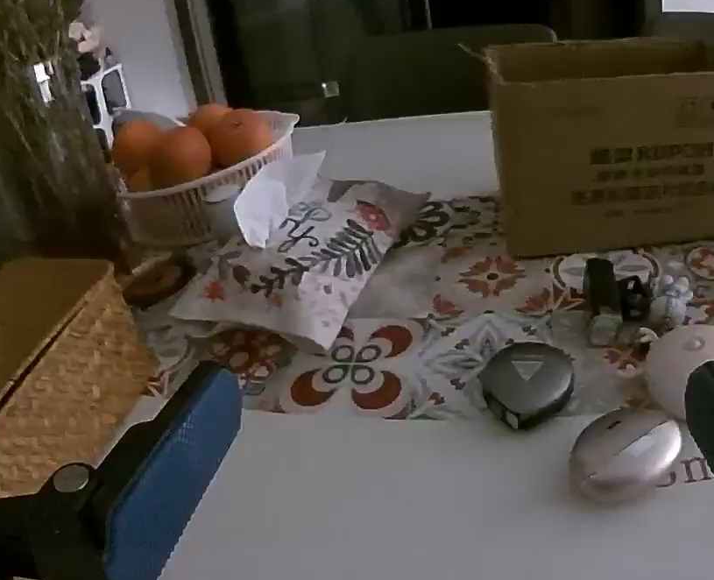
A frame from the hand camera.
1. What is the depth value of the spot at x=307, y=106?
182.7 centimetres.
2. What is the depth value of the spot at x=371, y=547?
25.9 centimetres.
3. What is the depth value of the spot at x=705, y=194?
35.4 centimetres.
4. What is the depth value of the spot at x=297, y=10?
162.4 centimetres.
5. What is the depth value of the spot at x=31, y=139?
39.9 centimetres.
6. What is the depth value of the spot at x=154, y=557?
7.9 centimetres.
